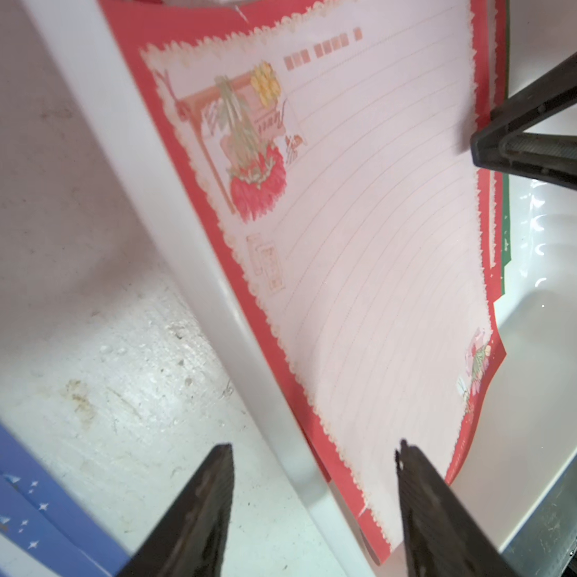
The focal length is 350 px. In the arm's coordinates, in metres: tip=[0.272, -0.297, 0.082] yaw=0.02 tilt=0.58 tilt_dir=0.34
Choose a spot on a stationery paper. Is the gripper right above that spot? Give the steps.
Stationery paper: at (319, 95)
Going straight down, the gripper lands at: (313, 466)
Offset right in the image ≈ 0.031 m
Offset up in the image ≈ 0.094 m
Image right, in the arm's axes = (cos(yaw), sin(yaw)) = (cos(0.02), sin(0.02)) = (1.000, 0.020)
Image up, in the arm's axes = (-sin(yaw), cos(yaw)) = (-0.020, 1.000)
Move = offset right · image right + offset up · image up = 0.031 · (1.000, 0.020) + 0.094 · (-0.020, 1.000) = (0.029, 0.095) m
New position = tip + move = (0.272, -0.297) + (0.029, 0.095) = (0.301, -0.202) m
Distance to move = √(0.029² + 0.095²) = 0.099 m
Lined up (within 0.02 m)? 0.099 ≥ 0.02, so no
